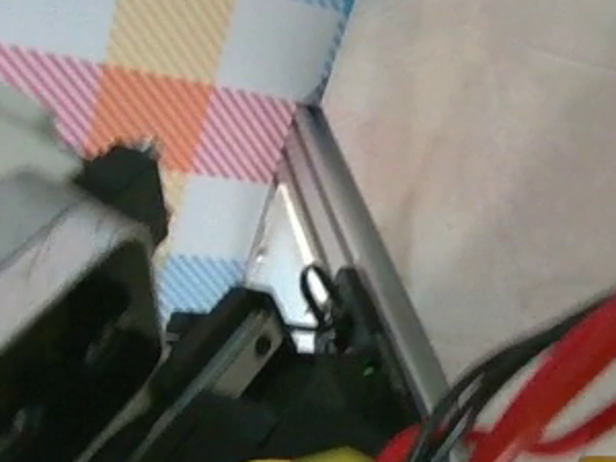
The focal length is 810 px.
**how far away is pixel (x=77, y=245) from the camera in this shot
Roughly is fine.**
Roughly 119mm.

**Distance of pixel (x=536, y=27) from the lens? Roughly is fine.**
Roughly 362mm.

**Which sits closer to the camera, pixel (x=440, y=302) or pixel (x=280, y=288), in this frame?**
That's pixel (x=440, y=302).

